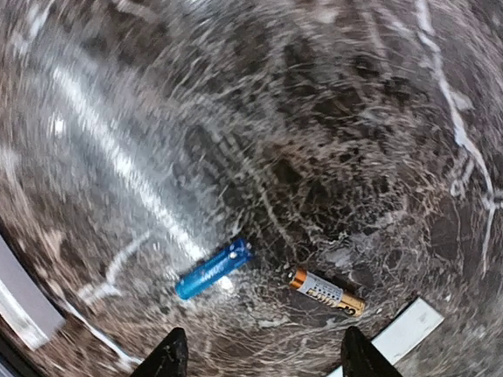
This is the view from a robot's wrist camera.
(1) Lateral offset direction of the small blue battery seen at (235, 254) relative to the TCP: left or right?
Solution: left
(2) How big a vertical shift, in the tool frame, aims the gripper at the small blue battery?
Solution: up: 7 mm
